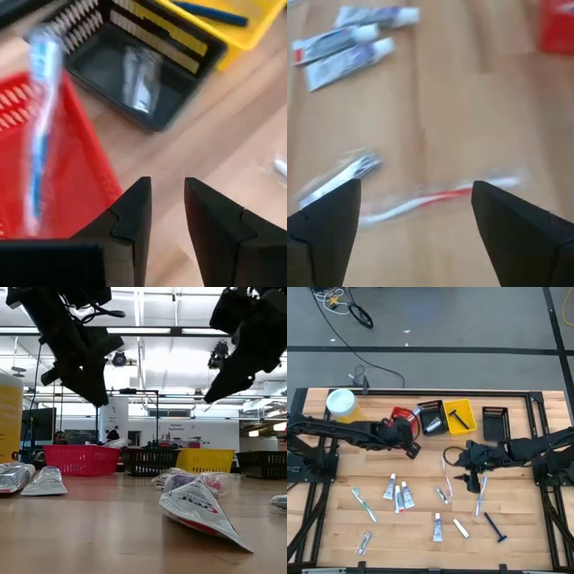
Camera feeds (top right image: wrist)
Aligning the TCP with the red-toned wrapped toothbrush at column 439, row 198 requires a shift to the right.
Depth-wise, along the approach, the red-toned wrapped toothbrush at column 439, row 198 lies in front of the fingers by 9.8 cm.
